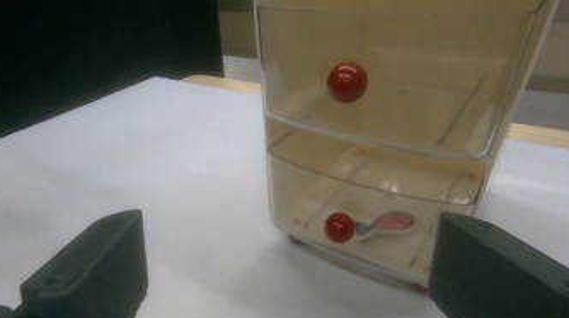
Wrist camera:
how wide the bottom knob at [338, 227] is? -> Just about 0.6 in.
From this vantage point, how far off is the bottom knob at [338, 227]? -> Roughly 7.9 in.
